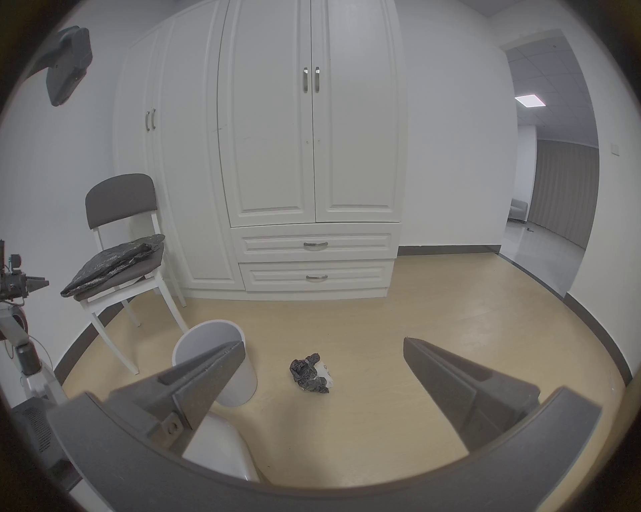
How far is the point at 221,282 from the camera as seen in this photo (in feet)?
2.915

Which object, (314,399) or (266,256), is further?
(266,256)

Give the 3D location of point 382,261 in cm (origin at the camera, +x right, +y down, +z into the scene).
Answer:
(31.5, 2.5, 83.9)

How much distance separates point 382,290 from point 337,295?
261mm

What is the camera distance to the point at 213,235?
76.4 centimetres

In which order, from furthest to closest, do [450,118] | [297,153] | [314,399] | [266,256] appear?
[450,118] → [266,256] → [297,153] → [314,399]

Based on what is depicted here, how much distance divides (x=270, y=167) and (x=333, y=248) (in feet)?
1.461

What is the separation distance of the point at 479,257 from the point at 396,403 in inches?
68.11

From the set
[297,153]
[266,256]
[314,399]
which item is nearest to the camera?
[314,399]

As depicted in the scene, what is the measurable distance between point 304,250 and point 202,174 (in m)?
0.590

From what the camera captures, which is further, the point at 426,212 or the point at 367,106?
the point at 426,212

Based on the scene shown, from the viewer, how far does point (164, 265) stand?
0.827m

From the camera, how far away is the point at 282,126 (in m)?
0.571

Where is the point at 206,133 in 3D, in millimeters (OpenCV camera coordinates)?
(-484, -527, 554)

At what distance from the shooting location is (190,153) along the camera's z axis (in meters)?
0.585

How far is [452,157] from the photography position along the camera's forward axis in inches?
42.70

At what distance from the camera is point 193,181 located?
0.642 meters

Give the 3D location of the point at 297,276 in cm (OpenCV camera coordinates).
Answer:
(-11.3, 10.2, 87.4)

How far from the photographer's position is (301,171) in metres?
0.657

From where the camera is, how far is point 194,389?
0.046m

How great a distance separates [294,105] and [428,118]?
1126mm

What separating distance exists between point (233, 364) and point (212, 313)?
97.9 centimetres

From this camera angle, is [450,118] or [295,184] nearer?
[295,184]
